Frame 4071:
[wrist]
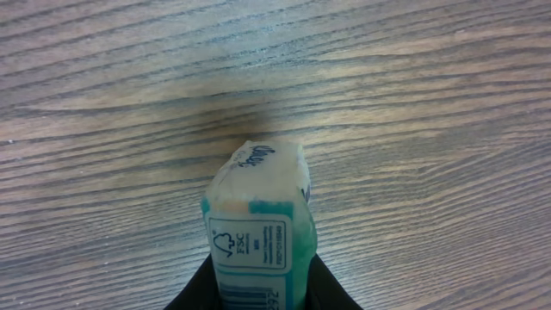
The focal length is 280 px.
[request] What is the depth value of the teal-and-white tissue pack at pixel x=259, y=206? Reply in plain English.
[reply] The range from the camera to the teal-and-white tissue pack at pixel x=259, y=206 is 60 mm.
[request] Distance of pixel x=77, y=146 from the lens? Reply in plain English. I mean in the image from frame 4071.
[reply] The distance between the lens and pixel x=77, y=146 is 137 mm.
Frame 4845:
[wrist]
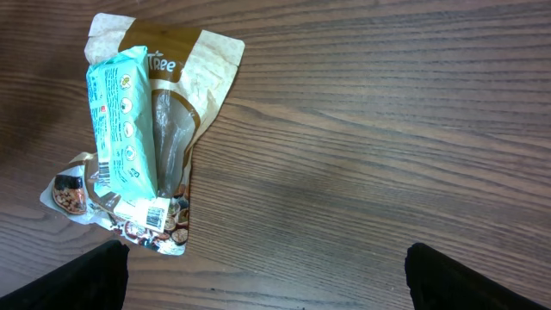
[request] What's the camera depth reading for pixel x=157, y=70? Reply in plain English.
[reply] Looking through the camera, pixel x=157, y=70 is about 247 mm away.
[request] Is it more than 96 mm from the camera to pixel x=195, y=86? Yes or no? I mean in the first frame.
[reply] yes
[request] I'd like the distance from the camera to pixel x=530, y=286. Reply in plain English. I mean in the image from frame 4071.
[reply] Looking through the camera, pixel x=530, y=286 is about 193 mm away.
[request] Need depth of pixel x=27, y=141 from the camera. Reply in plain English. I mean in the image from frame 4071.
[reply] By my estimate, pixel x=27, y=141 is 133 mm from the camera.
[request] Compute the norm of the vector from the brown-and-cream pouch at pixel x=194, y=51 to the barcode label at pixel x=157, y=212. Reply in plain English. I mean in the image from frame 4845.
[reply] The distance separating the brown-and-cream pouch at pixel x=194, y=51 and the barcode label at pixel x=157, y=212 is roughly 152 mm.
